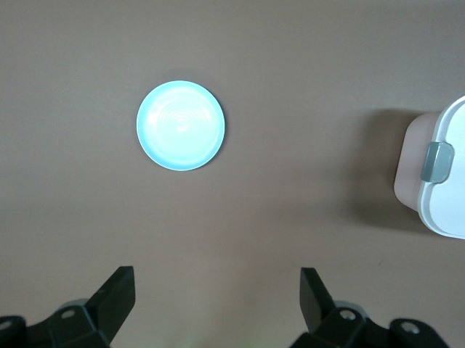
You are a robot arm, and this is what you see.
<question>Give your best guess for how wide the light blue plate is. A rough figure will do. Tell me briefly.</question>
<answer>Around 7 in across.</answer>
